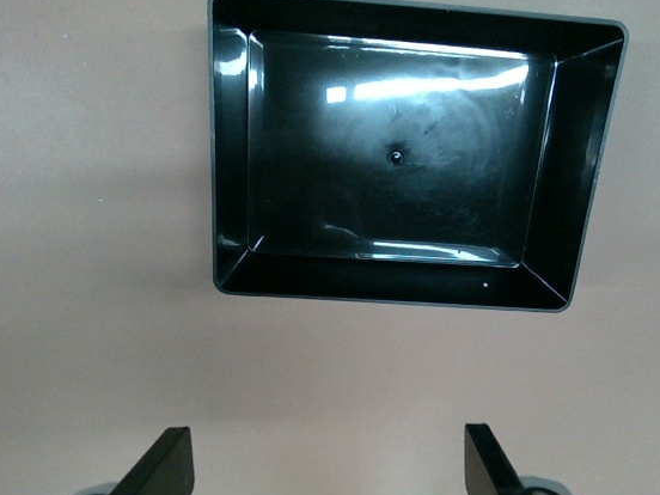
The glossy box near <231, 156> is approximately 0.327 meters in width.
The glossy box near <231, 156> lies at roughly 0.421 meters from the camera.
